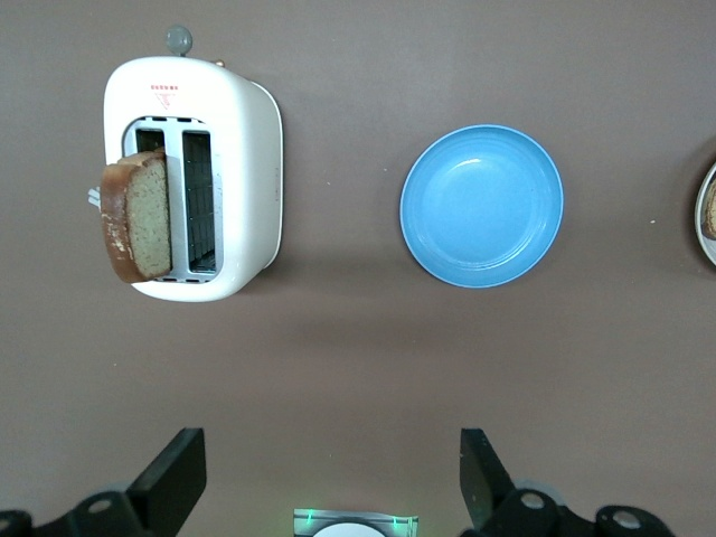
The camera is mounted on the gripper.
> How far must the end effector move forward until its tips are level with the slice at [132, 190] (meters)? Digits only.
0.180
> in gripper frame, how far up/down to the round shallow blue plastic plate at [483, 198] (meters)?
up 0.122
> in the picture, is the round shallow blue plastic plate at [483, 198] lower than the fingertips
no
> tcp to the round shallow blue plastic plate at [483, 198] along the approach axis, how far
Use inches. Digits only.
15.3
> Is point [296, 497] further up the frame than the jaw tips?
no
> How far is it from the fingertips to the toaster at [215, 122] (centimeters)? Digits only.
30.9
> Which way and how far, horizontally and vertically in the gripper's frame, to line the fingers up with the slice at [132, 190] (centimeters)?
left 16.8; up 11.1
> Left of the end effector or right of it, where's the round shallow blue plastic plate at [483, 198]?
right
